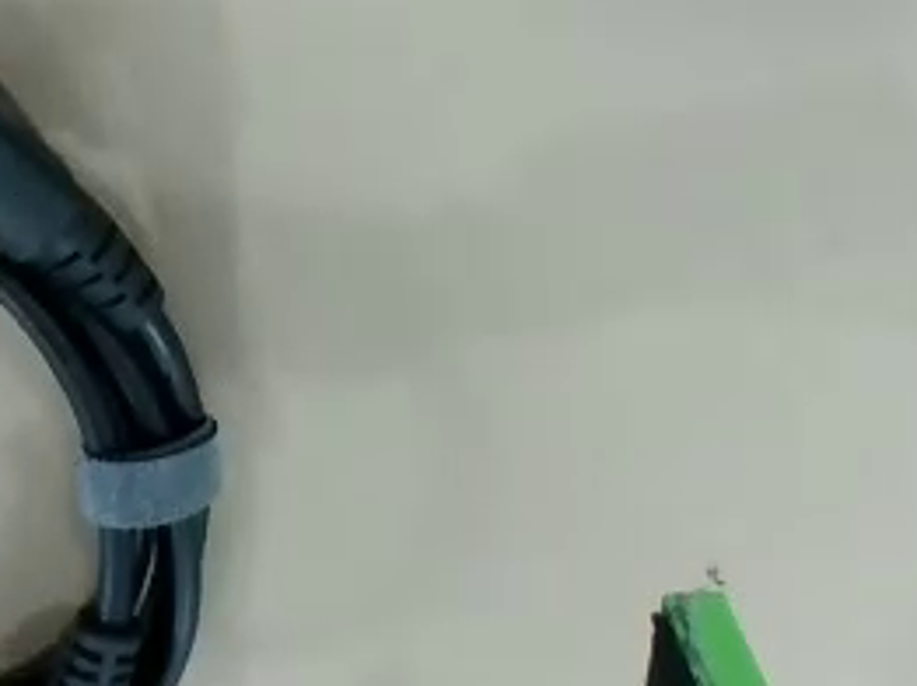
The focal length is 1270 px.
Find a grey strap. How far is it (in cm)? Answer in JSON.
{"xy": [131, 491], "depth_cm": 20.9}
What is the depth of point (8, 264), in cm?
19.9
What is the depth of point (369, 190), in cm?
21.6
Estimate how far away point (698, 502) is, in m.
0.232
